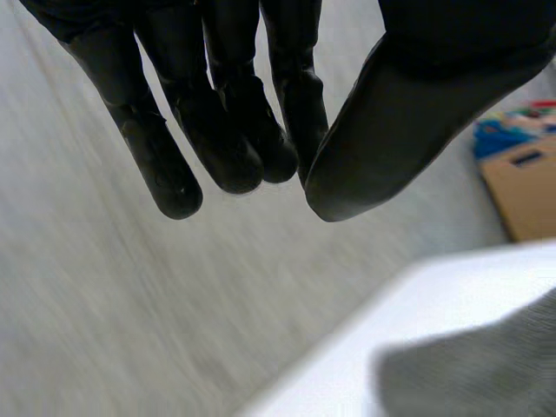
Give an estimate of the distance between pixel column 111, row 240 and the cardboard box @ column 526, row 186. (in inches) 48.3 in
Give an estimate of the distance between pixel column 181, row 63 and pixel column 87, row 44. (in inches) 1.2 in
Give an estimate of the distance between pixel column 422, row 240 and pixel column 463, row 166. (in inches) 16.8 in
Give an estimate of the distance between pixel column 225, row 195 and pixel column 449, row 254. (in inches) 29.0 in
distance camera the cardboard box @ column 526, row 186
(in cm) 111.2 cm
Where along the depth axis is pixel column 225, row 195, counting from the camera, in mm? 682 mm
